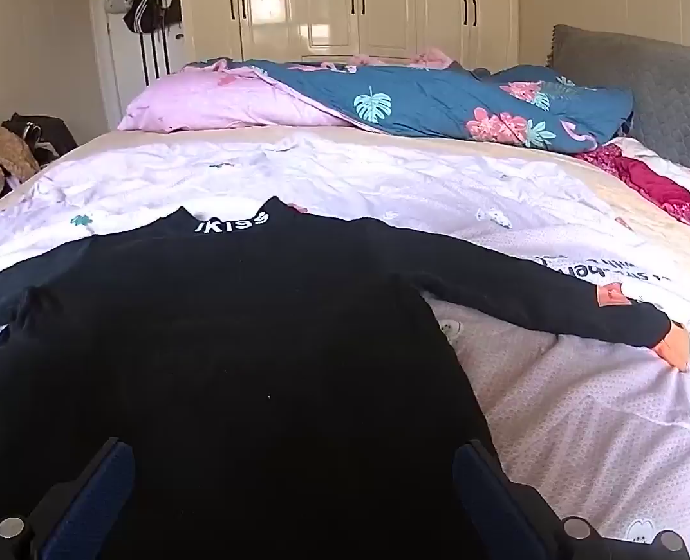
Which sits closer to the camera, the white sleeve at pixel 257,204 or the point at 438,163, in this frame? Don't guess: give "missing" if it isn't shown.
missing

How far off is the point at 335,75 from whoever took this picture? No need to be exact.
1137 mm

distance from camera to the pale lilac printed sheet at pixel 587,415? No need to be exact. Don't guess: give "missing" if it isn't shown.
224 mm

